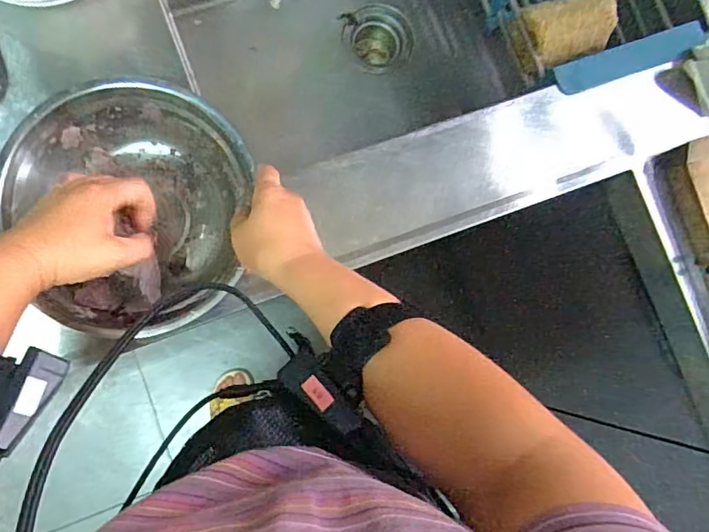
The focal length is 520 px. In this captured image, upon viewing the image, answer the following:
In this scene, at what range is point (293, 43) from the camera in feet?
2.71

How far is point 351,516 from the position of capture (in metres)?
0.24

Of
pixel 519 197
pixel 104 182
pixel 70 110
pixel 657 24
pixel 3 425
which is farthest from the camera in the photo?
pixel 657 24

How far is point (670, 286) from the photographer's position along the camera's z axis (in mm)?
639

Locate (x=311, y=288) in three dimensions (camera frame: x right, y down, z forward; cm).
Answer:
(-3.4, 1.7, 38.5)

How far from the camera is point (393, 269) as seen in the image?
3.000 ft

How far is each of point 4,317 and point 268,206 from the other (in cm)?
20.7

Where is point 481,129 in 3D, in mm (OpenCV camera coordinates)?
(137, -150, 595)

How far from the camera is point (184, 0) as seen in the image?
76.3 centimetres

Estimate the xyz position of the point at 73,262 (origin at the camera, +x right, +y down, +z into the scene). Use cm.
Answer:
(-21.0, -0.3, 36.8)

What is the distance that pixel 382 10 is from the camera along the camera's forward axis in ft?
2.73

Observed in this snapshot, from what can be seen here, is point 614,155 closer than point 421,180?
No

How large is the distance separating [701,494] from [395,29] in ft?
2.61

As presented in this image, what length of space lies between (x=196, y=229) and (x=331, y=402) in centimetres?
26.4

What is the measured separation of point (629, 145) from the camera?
63.4cm

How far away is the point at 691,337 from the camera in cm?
63.5

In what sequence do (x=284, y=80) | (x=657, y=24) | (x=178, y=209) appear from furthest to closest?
(x=284, y=80), (x=657, y=24), (x=178, y=209)

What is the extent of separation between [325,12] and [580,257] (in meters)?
0.53

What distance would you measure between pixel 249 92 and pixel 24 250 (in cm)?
56.1

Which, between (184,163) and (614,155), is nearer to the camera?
(184,163)

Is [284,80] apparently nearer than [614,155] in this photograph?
No

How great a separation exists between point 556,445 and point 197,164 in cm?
42.1

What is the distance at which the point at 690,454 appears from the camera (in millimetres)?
712
